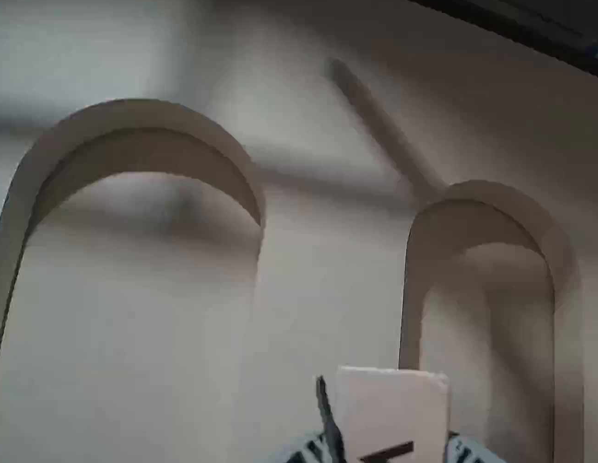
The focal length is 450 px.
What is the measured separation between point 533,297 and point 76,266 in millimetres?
1777

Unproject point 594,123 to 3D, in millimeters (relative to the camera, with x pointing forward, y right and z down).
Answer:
(1963, 1374, -560)

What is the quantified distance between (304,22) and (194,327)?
4.042 ft

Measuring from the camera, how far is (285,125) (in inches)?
65.58

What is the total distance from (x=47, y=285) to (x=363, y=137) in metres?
1.200

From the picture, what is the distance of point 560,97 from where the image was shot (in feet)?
6.482

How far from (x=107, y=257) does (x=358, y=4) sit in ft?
4.581

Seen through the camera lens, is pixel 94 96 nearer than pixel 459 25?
Yes

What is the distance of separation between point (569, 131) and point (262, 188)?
1421mm

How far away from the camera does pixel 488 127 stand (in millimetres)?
1829

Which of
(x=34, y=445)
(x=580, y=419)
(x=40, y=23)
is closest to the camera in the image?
(x=34, y=445)

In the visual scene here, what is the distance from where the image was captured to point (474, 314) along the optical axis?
1730 mm

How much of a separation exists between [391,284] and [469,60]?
1.109m

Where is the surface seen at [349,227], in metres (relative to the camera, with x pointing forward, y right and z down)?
(1.564, 0.165, -0.019)

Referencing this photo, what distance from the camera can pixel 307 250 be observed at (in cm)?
151.1

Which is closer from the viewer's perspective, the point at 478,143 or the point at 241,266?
the point at 241,266

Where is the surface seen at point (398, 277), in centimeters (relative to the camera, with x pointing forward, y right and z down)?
(152.5, 33.2, 14.9)

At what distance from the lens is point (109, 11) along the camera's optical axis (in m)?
1.725

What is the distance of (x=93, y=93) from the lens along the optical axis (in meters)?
1.595

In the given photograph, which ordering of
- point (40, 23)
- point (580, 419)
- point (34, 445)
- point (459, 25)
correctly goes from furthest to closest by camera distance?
point (459, 25)
point (40, 23)
point (580, 419)
point (34, 445)

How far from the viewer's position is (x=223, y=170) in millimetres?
1778

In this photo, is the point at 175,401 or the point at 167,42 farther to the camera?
the point at 167,42

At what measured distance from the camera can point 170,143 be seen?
5.858ft
